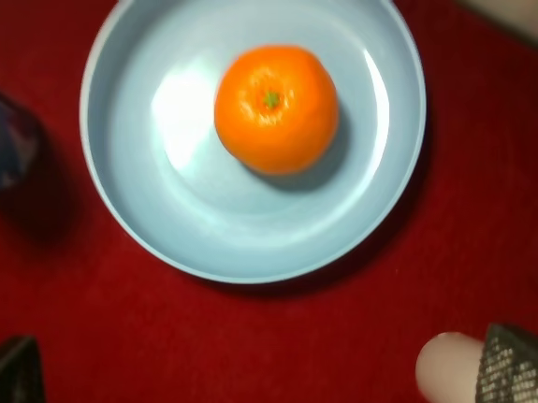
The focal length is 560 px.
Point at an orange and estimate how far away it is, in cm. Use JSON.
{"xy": [277, 112], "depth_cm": 31.8}
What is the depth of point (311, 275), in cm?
36.7
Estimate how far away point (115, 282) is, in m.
0.380
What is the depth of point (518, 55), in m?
0.364
